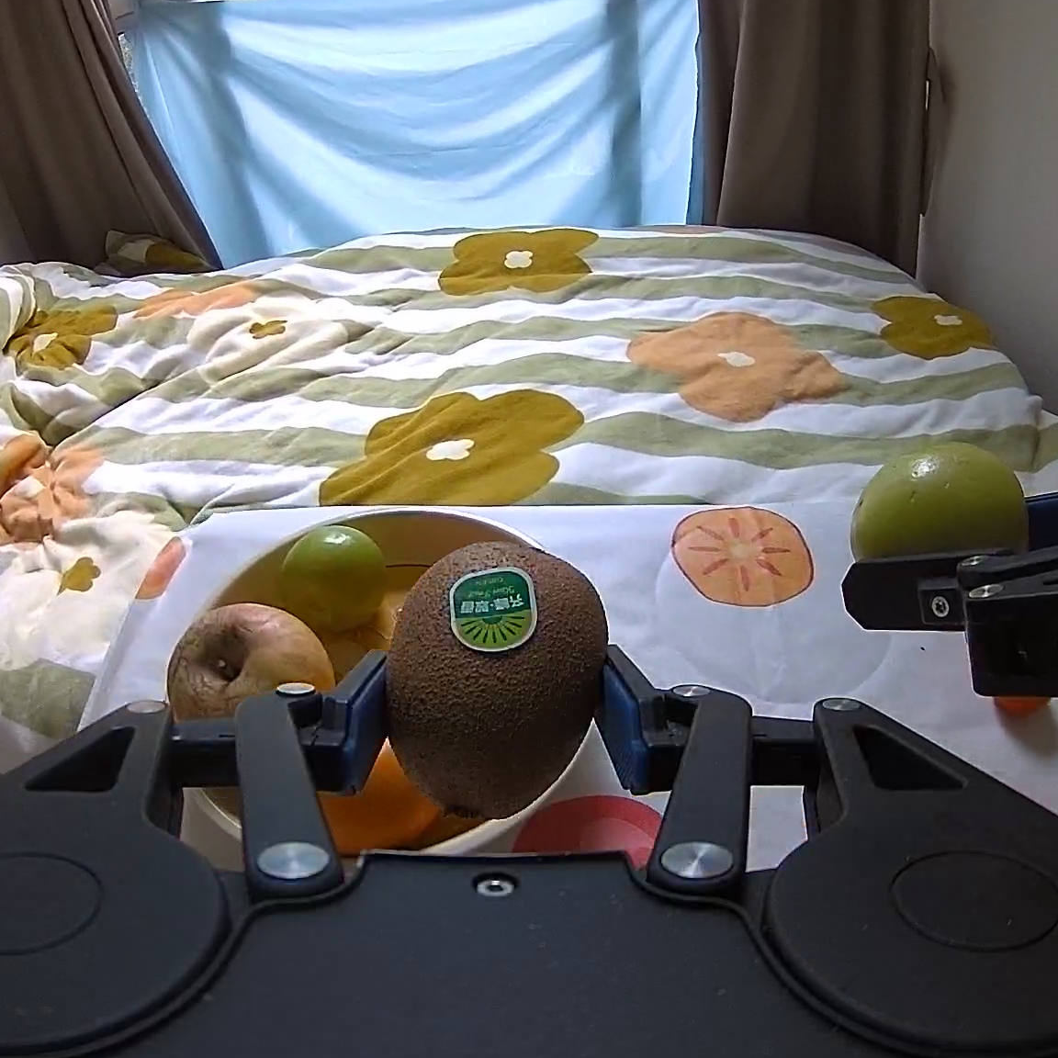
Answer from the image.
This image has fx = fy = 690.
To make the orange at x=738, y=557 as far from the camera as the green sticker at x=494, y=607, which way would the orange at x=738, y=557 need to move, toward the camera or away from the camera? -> toward the camera
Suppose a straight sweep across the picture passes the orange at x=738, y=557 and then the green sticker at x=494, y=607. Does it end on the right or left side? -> left
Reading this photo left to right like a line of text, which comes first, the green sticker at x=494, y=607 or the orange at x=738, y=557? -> the green sticker
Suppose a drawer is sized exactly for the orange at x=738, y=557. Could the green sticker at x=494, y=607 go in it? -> yes
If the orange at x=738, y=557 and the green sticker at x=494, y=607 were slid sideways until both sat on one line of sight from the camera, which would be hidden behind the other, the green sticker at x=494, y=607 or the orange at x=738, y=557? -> the orange
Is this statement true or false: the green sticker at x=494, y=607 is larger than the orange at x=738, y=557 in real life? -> false
